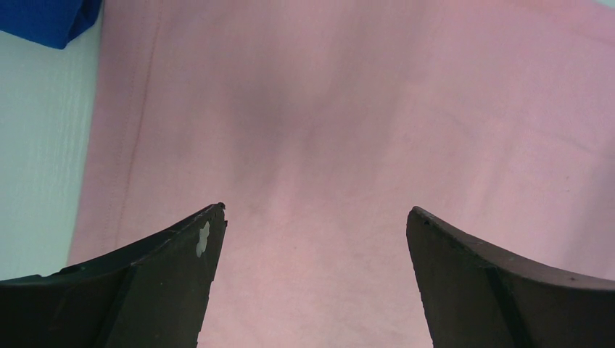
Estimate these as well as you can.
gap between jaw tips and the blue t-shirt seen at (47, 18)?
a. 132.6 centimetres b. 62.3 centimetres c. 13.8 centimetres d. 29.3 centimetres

c

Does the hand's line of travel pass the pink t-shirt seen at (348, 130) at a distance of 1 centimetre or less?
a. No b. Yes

a

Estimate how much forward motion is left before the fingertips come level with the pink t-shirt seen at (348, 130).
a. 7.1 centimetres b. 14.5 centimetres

a

